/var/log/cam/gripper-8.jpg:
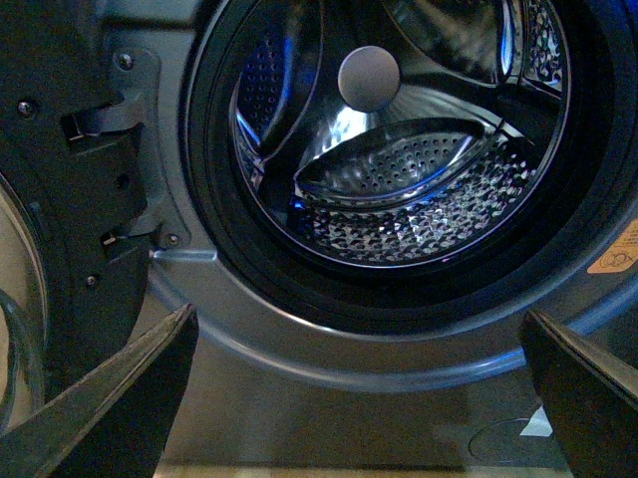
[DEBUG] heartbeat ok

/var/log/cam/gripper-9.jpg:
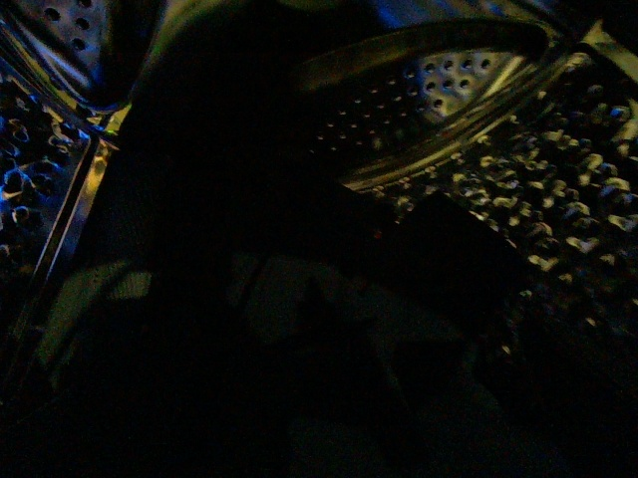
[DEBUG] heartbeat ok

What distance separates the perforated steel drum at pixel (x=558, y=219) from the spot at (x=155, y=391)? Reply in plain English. Around 32.8 centimetres.
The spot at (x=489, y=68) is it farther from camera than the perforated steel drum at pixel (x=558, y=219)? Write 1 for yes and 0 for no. 1
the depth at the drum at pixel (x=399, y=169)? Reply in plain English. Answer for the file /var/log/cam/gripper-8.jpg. It's roughly 77.4 centimetres from the lens.
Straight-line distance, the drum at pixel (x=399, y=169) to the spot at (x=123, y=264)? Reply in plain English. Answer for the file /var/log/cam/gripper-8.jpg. It comes to 58.7 centimetres.
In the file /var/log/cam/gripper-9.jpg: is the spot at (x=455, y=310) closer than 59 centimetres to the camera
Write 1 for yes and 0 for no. 1
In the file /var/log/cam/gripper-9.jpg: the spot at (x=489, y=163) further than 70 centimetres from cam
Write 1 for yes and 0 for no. 0
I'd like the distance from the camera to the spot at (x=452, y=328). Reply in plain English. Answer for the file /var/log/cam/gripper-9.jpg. I'd estimate 25.7 centimetres.
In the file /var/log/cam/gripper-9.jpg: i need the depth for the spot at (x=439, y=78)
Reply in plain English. The camera is 38.3 centimetres from the spot at (x=439, y=78).
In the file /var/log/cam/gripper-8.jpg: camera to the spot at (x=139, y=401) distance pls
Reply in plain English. About 7.2 centimetres.
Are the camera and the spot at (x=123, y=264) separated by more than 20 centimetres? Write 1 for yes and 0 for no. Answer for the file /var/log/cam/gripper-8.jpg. 1
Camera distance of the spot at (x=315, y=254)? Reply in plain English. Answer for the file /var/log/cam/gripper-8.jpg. About 44.2 centimetres from the camera.
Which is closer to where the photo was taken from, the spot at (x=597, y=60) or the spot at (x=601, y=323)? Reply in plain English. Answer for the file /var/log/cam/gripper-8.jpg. Pretty sure it's the spot at (x=597, y=60).
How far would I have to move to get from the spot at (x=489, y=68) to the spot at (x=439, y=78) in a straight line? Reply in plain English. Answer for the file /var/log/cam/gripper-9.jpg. Roughly 4.6 centimetres.
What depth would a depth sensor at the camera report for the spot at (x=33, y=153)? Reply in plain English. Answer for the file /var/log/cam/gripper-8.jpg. Depth: 21.7 centimetres.
